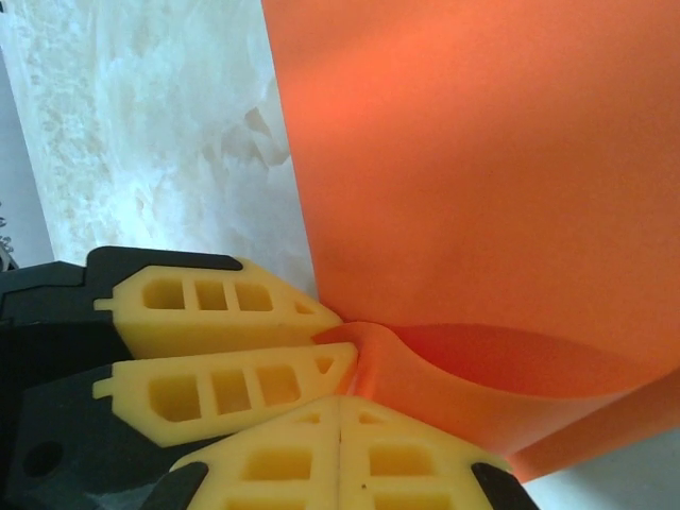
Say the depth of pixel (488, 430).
Approx. 0.089 meters.

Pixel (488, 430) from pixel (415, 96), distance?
Approx. 0.074 meters.

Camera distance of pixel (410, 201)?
Approx. 0.098 meters.

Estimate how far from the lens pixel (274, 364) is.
Approx. 0.093 meters.

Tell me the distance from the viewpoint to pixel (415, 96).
Approx. 0.091 meters.

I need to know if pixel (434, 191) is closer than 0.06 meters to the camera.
No.

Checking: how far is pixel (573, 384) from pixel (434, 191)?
Approx. 0.048 meters.

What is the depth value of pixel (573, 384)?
Approx. 0.080 meters.

